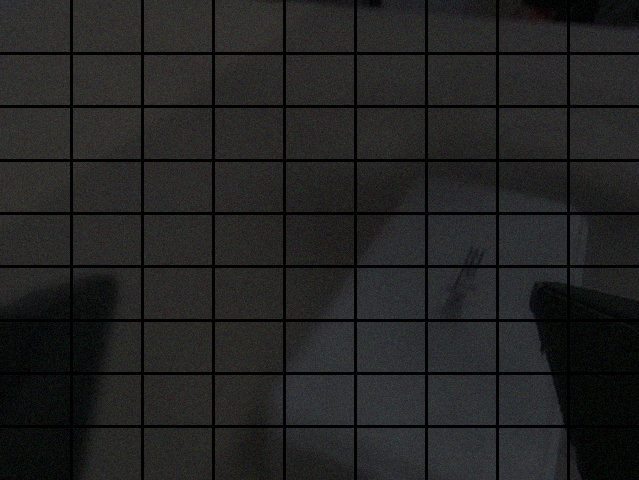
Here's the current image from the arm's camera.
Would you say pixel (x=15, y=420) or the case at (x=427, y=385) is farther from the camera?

The case at (x=427, y=385)

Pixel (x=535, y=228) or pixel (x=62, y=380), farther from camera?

Pixel (x=535, y=228)

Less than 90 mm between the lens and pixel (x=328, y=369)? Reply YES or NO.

NO

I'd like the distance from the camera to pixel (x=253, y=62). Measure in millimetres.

569 mm

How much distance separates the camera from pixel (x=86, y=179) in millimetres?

374 mm

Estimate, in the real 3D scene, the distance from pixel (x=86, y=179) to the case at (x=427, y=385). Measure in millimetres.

266 mm

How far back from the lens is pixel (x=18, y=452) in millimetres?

63 mm

